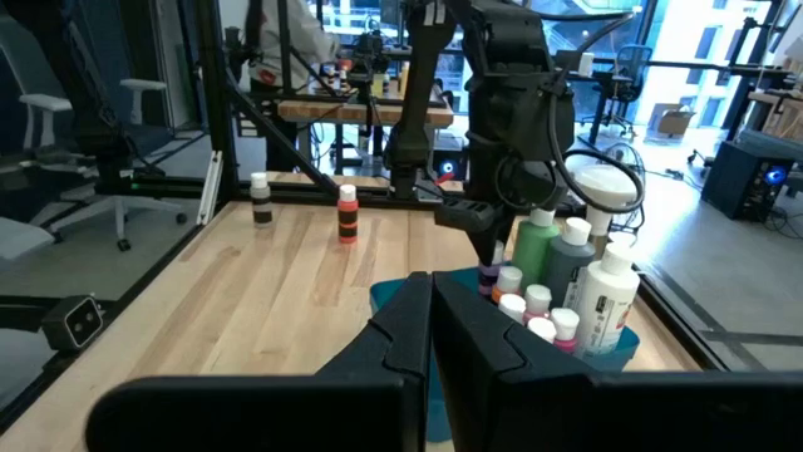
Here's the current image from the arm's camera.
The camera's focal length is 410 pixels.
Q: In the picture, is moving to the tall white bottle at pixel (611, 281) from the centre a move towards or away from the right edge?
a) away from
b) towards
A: b
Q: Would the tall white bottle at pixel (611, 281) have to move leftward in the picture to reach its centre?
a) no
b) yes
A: b
